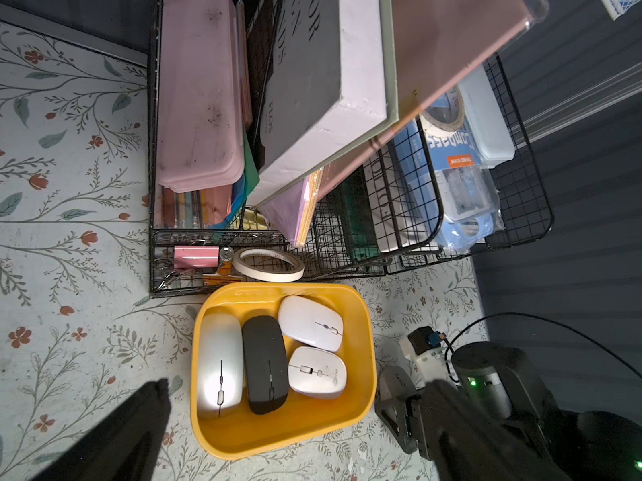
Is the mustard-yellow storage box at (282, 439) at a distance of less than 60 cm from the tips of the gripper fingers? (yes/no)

Yes.

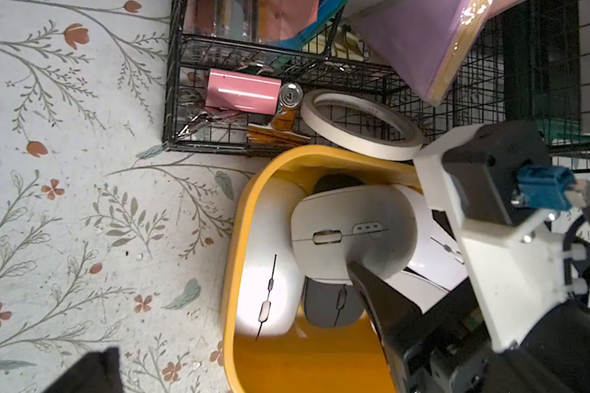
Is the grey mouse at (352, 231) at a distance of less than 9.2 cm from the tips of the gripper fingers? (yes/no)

No.

